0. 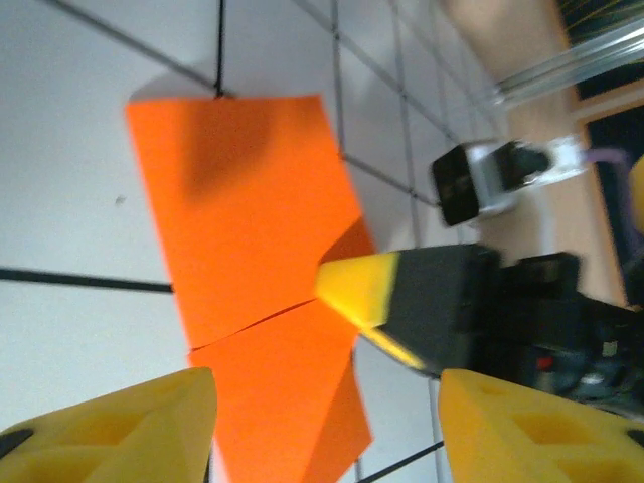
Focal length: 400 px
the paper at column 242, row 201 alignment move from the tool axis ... 3.9 cm left, 0.7 cm up
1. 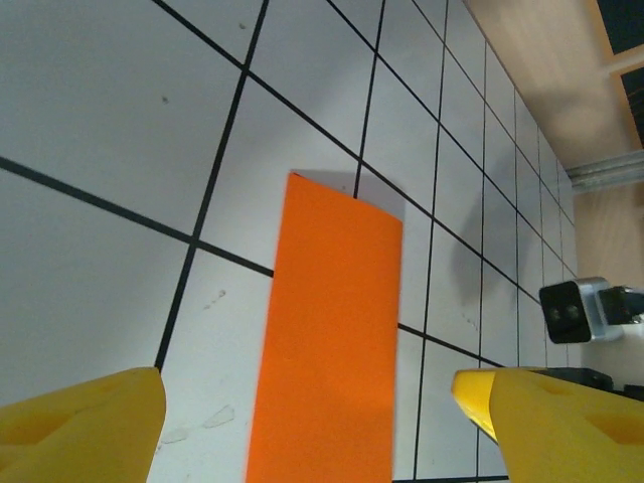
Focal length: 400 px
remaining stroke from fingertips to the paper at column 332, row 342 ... 11.2 cm
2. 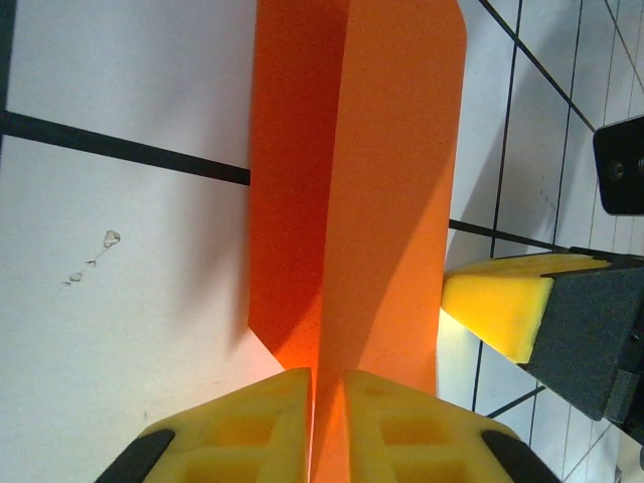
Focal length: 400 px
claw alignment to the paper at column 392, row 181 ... 2.2 cm right, 3.3 cm up
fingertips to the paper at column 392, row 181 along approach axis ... 5.7 cm
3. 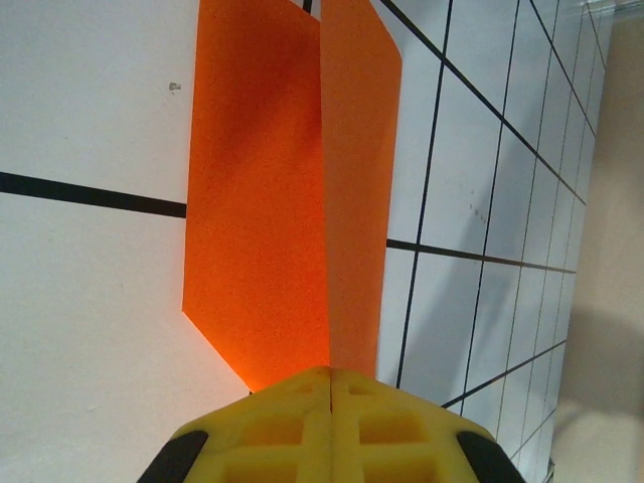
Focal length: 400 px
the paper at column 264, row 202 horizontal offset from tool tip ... 1.9 cm left
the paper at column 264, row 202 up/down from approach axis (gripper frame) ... 2.8 cm up
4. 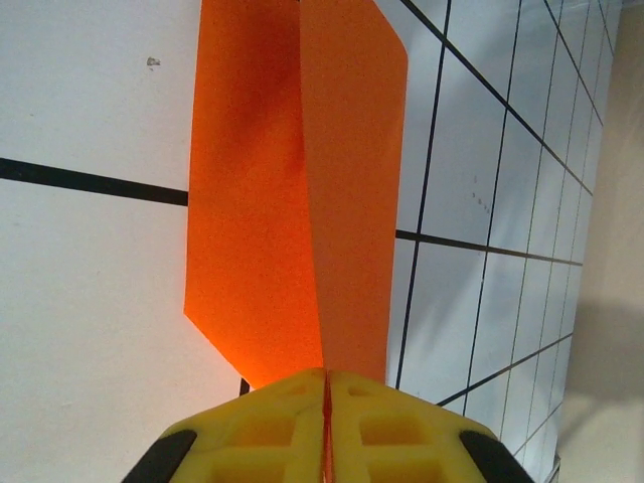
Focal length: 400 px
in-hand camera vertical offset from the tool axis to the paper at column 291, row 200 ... 2.8 cm up
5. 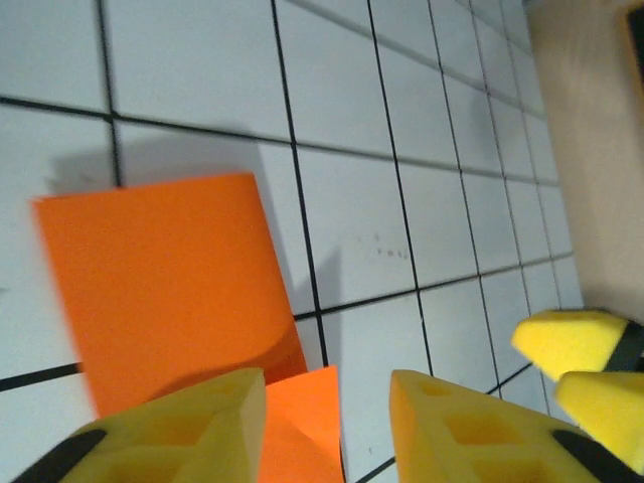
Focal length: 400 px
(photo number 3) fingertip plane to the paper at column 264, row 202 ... 5.0 cm
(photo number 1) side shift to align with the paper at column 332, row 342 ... 0.5 cm right
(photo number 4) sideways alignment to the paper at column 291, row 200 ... 1.1 cm left
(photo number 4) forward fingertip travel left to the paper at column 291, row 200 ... 5.2 cm
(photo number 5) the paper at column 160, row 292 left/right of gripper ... left
